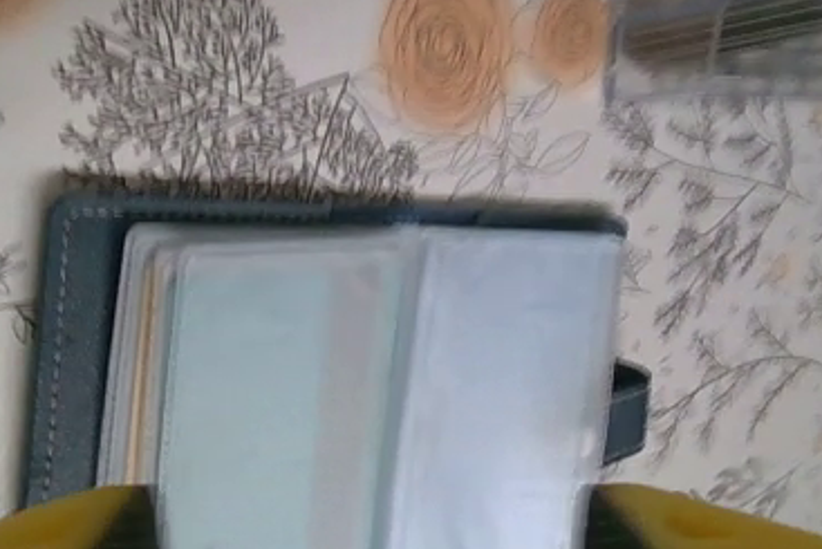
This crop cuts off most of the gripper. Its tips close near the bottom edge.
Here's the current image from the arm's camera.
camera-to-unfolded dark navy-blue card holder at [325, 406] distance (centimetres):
18
